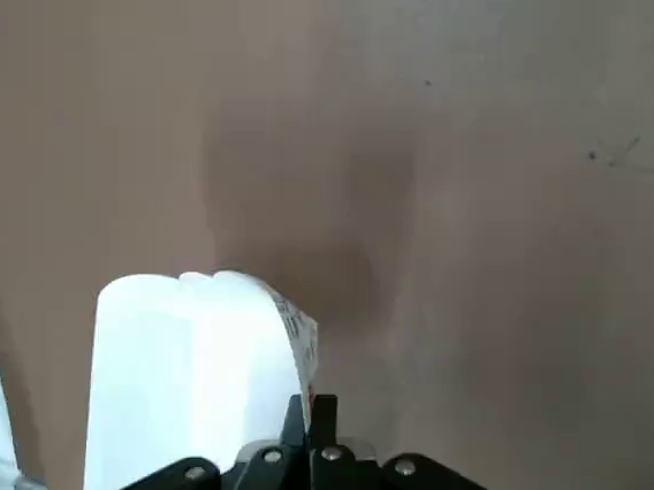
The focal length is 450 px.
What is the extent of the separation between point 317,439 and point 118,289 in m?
0.113

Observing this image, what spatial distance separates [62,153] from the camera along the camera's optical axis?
0.274 metres

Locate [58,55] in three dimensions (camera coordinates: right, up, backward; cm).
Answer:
(-15.0, 10.6, -25.6)

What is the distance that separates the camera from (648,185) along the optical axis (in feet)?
0.638

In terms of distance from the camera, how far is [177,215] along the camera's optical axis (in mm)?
265

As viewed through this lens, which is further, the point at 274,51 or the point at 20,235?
the point at 20,235

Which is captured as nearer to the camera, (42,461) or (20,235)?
(20,235)

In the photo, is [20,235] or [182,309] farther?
[20,235]

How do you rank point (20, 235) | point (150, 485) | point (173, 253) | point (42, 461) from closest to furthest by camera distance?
1. point (150, 485)
2. point (173, 253)
3. point (20, 235)
4. point (42, 461)

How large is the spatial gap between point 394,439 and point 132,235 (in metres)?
0.204

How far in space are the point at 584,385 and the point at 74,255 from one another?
31.6cm

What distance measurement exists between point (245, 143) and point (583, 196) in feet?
0.555

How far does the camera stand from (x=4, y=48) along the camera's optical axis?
0.867 feet

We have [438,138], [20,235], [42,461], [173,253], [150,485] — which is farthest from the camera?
[42,461]

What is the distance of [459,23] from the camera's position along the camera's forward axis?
0.647ft

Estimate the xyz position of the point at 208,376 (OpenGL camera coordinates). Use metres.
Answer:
(-0.049, -0.055, -0.185)

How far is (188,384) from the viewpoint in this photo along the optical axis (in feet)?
0.615

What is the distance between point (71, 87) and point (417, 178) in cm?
20.2

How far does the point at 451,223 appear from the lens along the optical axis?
0.731 ft

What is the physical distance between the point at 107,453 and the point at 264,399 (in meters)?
0.069

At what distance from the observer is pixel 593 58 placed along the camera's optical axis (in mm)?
187

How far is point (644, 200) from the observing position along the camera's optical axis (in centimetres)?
19.7

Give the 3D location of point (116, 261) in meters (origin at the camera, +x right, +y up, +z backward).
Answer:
(-0.133, -0.011, -0.287)
